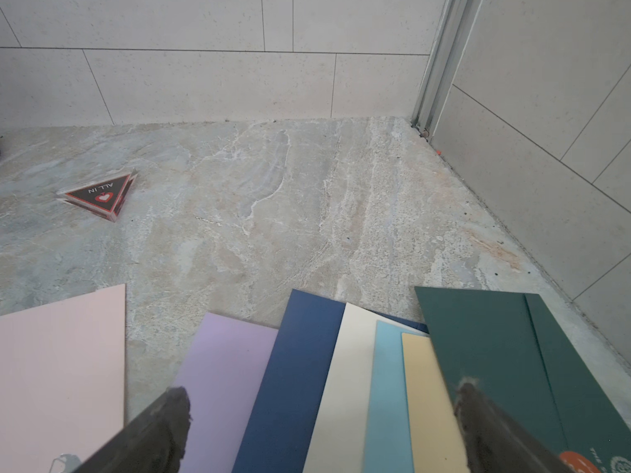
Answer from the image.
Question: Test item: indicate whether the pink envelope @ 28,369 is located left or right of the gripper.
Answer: Should be left.

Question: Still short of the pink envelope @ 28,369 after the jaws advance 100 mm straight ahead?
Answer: No

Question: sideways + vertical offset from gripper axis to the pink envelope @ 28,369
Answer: Go 178 mm left and 54 mm down.

